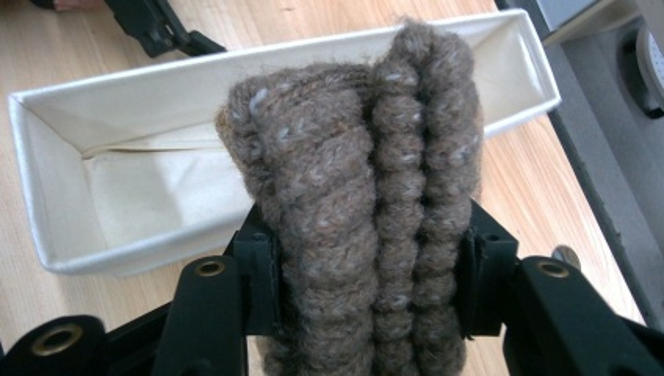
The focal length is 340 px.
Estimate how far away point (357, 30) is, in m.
0.378
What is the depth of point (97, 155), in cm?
26.0
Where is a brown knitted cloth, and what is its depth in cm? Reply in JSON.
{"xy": [351, 138], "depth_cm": 7.1}
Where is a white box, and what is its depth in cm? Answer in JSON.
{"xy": [140, 202], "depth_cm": 26.6}
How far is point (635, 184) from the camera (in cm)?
140.6
